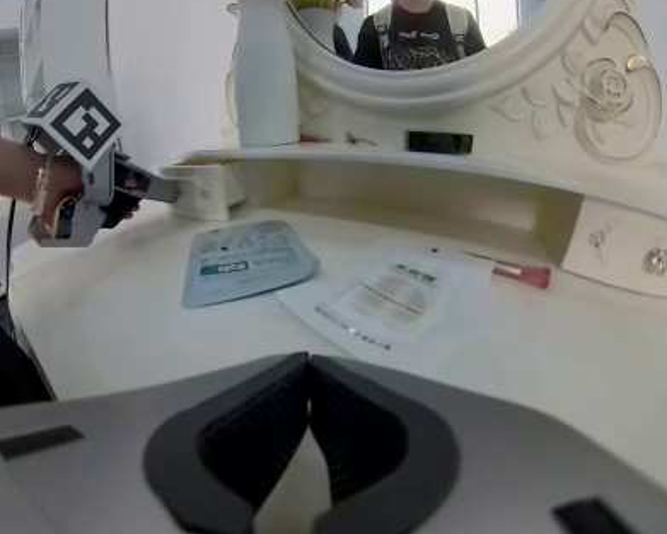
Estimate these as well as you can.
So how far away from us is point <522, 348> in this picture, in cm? Somewhere near 14.1cm.
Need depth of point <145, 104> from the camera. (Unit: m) It's 0.549m away.
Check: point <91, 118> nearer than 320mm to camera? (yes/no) Yes.
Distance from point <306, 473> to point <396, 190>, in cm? Approximately 33.4cm.
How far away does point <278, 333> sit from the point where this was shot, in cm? 16.0cm or so.
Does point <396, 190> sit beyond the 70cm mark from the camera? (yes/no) No.
